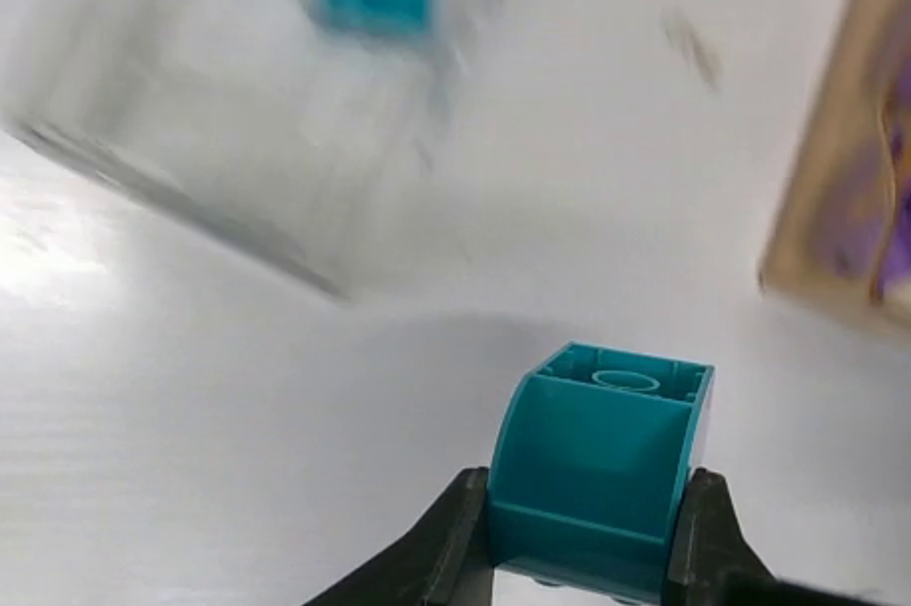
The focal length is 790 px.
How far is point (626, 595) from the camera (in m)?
0.13
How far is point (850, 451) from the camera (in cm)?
36.5
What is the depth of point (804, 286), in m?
0.32
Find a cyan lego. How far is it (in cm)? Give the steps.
Pixel: (599, 445)
Opposite edges: (497, 444), (685, 487)
Apparent span = sqrt((685 - 497)^2 + (487 - 444)^2) = 193 px
Actual span ≈ 3.3 cm
Depth = focal length * actual span / apparent span = 790 * 3.3 / 193 = 13.5 cm
